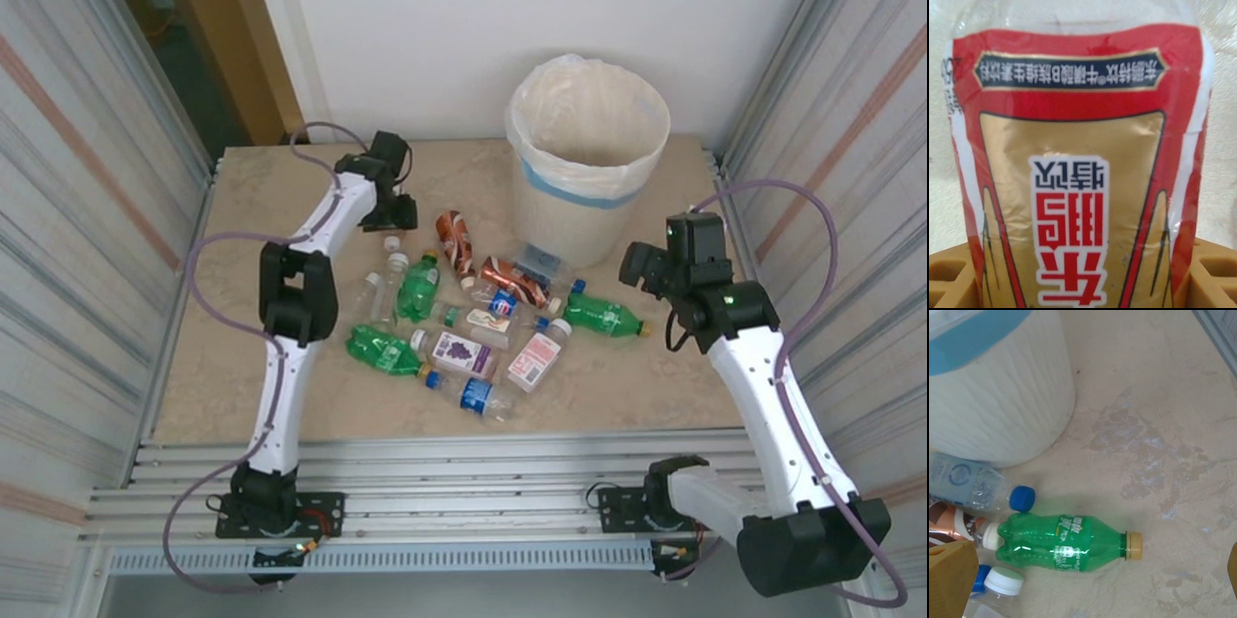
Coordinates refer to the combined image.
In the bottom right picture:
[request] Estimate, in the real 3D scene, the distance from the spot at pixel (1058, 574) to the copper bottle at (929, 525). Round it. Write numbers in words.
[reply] Sixteen centimetres
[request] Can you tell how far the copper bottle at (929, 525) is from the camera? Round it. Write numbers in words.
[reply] Thirty-one centimetres
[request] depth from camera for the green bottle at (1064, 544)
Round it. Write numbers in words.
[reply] Twenty-six centimetres
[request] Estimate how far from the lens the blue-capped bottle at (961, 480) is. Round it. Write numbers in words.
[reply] Thirty-one centimetres
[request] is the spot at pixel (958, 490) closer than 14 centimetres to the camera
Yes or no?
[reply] No
